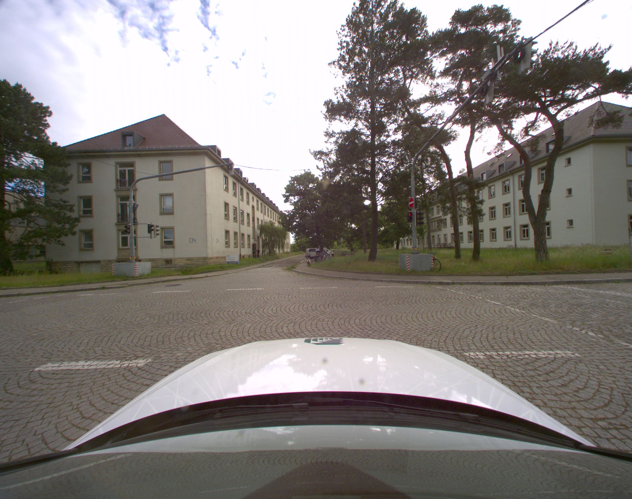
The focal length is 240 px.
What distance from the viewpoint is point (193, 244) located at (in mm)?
24459

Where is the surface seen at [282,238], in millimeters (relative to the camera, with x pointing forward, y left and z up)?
(42951, 6846, 1739)

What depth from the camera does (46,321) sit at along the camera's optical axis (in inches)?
218

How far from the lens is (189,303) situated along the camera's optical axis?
23.0ft

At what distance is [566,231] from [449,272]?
87.6 feet

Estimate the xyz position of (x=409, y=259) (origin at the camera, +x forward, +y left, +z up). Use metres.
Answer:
(12.84, -4.83, -0.60)

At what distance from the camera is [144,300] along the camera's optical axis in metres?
7.88

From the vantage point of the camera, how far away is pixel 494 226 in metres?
38.5

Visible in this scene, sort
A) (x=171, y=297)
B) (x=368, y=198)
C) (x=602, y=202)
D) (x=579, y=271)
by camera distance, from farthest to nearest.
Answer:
(x=602, y=202) > (x=368, y=198) > (x=579, y=271) > (x=171, y=297)

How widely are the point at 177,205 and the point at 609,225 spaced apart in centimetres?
4456

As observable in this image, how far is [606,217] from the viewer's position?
2429cm

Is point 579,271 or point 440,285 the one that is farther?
point 579,271

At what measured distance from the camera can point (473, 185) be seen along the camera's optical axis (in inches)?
570

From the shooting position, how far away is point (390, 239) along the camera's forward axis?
5242cm

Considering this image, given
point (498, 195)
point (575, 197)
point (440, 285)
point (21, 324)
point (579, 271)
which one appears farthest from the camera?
point (498, 195)

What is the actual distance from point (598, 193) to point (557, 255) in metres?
20.5

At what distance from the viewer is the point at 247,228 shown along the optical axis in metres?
38.0

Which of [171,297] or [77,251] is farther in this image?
[77,251]

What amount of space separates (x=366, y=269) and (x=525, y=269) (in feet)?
25.5

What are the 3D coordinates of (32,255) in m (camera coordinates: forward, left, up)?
(19.45, 23.73, -0.61)

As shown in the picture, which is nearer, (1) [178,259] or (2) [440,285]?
(2) [440,285]

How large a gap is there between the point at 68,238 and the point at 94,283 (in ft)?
58.3

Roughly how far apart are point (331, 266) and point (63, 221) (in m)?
24.7
